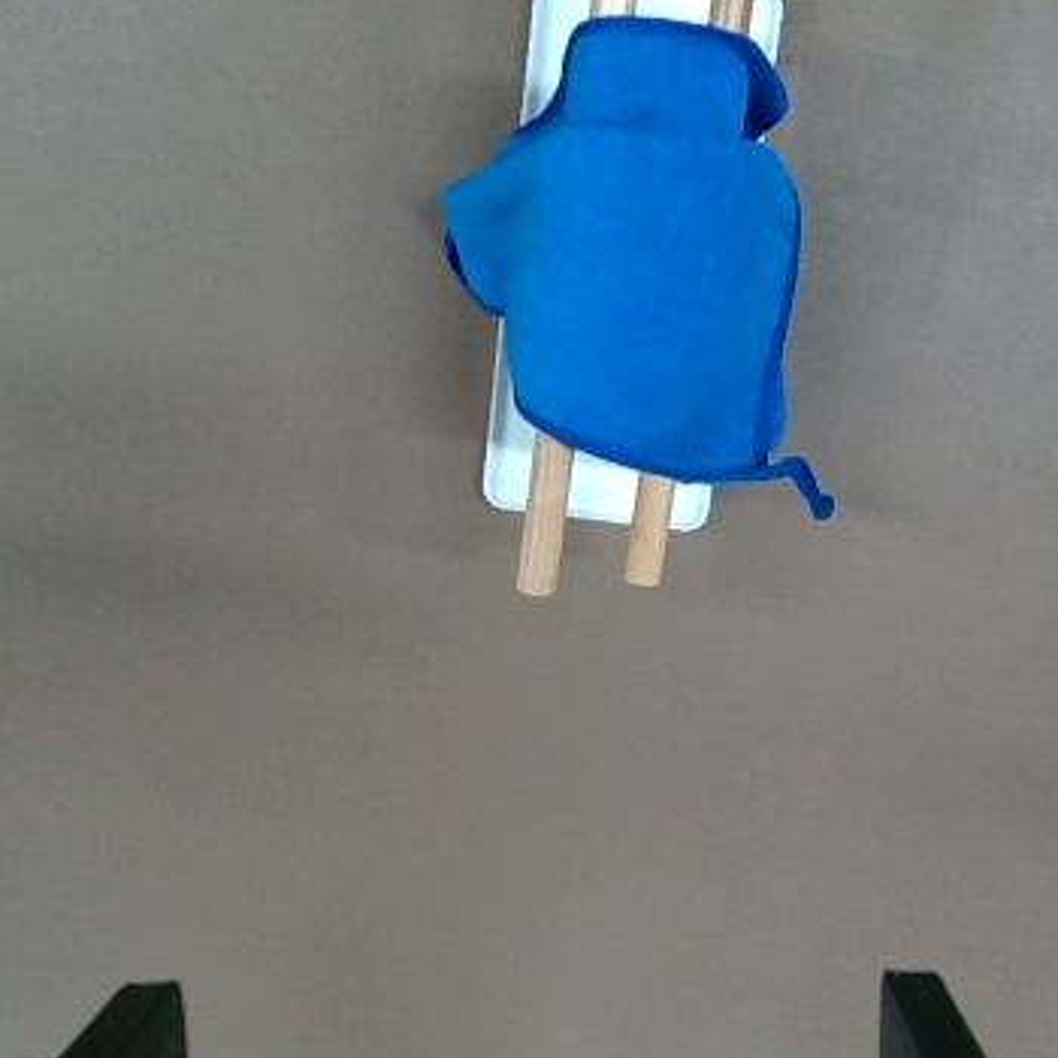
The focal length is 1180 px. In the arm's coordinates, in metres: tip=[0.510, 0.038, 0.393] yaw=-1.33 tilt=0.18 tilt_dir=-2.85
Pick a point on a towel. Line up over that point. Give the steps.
Towel: at (648, 288)
Spot straight below the gripper: (582, 465)
Error right in the picture ≈ 0.026 m
Error up in the picture ≈ 0.085 m
Picture right, in the arm's axes = (cos(yaw), sin(yaw)) = (cos(-1.33), sin(-1.33)) = (0.238, -0.971)
Picture up, in the arm's axes = (-sin(yaw), cos(yaw)) = (0.971, 0.238)
Move = error right × picture right + error up × picture up = 0.026 × (0.238, -0.971) + 0.085 × (0.971, 0.238) = (0.089, -0.005) m
Goal = tip + move = (0.510, 0.038) + (0.089, -0.005) = (0.599, 0.033) m
Distance to move = √(0.089² + (-0.005)²) = 0.089 m
Lined up before the move (within 0.02 m)? 0.089 ≥ 0.02, so no
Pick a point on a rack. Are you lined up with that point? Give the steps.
Rack: at (545, 473)
Spot straight below the gripper: (582, 465)
Error right in the picture ≈ -0.011 m
Error up in the picture ≈ 0.021 m
Picture right, in the arm's axes = (cos(yaw), sin(yaw)) = (cos(-1.33), sin(-1.33)) = (0.238, -0.971)
Picture up, in the arm's axes = (-sin(yaw), cos(yaw)) = (0.971, 0.238)
Move = error right × picture right + error up × picture up = -0.011 × (0.238, -0.971) + 0.021 × (0.971, 0.238) = (0.018, 0.016) m
Goal = tip + move = (0.510, 0.038) + (0.018, 0.016) = (0.528, 0.054) m
Distance to move = √(0.018² + 0.016²) = 0.024 m
Lined up (within 0.02 m)? 0.024 ≥ 0.02, so no
